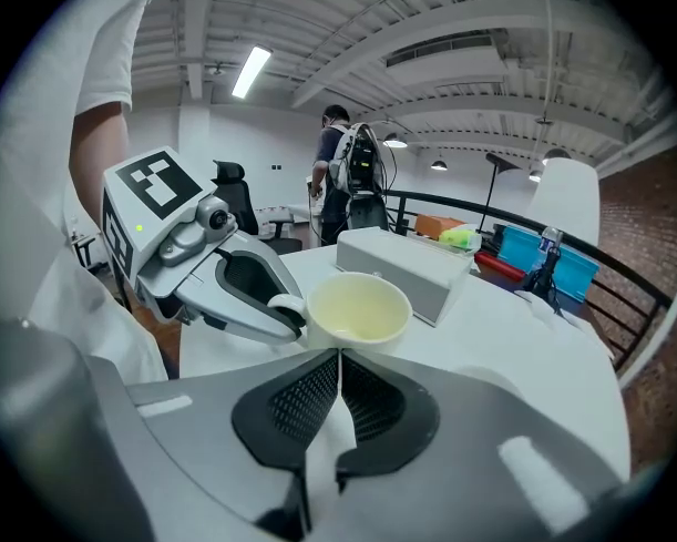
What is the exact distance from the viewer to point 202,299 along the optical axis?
101 millimetres

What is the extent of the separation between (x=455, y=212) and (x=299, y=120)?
4454 mm

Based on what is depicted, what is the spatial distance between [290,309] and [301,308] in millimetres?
12

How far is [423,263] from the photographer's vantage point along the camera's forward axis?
10.16 inches

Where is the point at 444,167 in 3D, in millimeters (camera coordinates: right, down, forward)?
(3220, -3113, 4068)

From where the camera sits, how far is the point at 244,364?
16.1 centimetres

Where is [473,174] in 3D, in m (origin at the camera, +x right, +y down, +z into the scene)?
(3.944, -2.802, 3.664)

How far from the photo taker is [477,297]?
29.7 centimetres

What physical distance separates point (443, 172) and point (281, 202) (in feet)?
16.065

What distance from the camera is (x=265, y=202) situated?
10.740 ft

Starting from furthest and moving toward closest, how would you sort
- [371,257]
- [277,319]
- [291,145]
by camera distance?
[291,145] → [371,257] → [277,319]

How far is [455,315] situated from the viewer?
0.250 meters

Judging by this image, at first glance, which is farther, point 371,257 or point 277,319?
point 371,257

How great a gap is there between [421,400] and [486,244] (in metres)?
1.002

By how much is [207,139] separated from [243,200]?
2.506m

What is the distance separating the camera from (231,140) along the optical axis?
2.368m

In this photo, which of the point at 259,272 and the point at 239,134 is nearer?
the point at 259,272

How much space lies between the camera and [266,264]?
0.513ft

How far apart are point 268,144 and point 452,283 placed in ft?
13.284

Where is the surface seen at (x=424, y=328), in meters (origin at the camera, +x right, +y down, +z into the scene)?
(0.128, 0.086, 0.226)

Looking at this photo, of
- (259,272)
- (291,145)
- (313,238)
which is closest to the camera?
(259,272)

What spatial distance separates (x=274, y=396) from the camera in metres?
0.051
